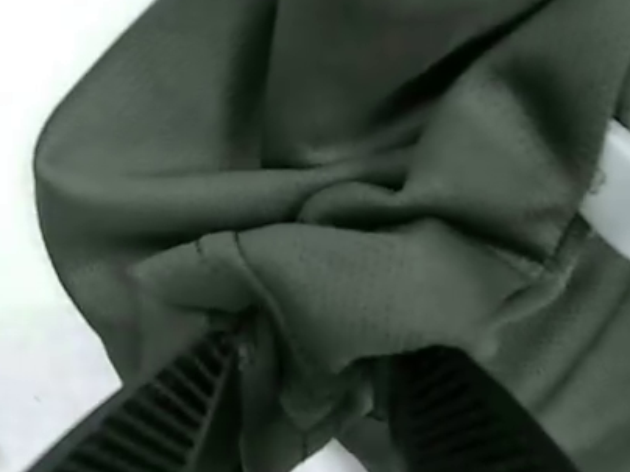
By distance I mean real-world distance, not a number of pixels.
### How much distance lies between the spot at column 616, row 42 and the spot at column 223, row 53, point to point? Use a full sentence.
The distance of the spot at column 616, row 42 from the spot at column 223, row 53 is about 2.7 in.

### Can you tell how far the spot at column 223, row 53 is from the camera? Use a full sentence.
In this image, the depth of the spot at column 223, row 53 is roughly 5.2 in.

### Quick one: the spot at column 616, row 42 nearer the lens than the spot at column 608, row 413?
Yes.

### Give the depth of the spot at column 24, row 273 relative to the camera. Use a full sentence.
The image puts the spot at column 24, row 273 at a depth of 6.3 in.

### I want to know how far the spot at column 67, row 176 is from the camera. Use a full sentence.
In camera coordinates, the spot at column 67, row 176 has a depth of 5.4 in.

